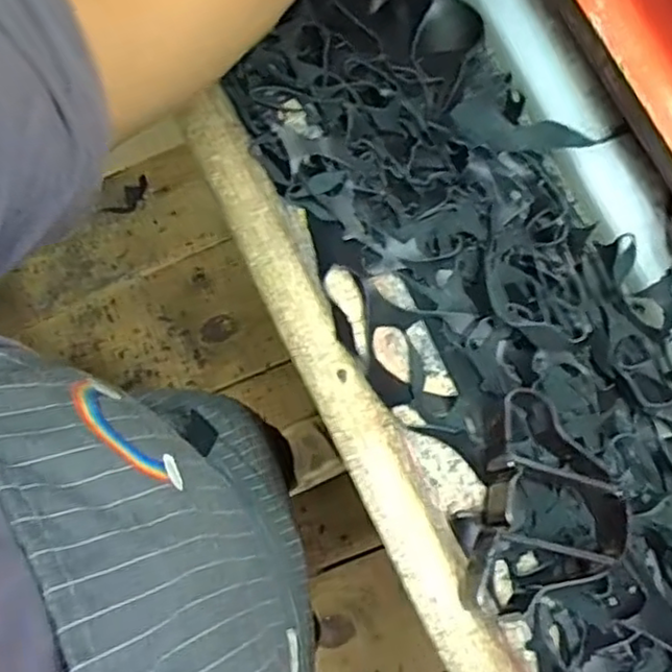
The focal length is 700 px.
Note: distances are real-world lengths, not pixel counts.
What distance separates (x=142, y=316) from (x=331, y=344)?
98.5 cm

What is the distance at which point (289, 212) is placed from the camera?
499 mm

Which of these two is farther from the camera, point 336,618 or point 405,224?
point 336,618

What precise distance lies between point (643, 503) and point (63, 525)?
377 mm

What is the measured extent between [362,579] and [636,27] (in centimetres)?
107.9

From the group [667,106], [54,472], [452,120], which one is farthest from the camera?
[452,120]

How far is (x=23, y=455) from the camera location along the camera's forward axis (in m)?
0.24

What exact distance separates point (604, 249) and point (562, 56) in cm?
14.3

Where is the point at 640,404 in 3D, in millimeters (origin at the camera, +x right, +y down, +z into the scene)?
(202, 45, 467)

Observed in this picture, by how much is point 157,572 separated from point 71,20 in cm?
23.5

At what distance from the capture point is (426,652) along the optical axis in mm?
1263

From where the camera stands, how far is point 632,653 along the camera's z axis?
1.451 ft

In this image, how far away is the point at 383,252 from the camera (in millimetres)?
483

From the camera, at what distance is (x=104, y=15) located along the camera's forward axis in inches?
12.70

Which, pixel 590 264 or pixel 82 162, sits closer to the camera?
pixel 82 162

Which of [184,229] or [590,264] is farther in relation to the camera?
[184,229]

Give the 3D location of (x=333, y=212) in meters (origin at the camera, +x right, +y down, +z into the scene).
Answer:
(-0.002, -0.086, 0.488)

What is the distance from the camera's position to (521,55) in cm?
51.7

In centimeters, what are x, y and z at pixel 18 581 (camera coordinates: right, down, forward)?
(-9.9, 7.7, 22.0)

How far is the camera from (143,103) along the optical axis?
0.36m

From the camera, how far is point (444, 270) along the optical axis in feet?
1.59

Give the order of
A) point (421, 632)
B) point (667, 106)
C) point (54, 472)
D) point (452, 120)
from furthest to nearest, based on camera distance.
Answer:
point (421, 632), point (452, 120), point (667, 106), point (54, 472)

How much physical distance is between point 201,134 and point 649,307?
1.040 feet
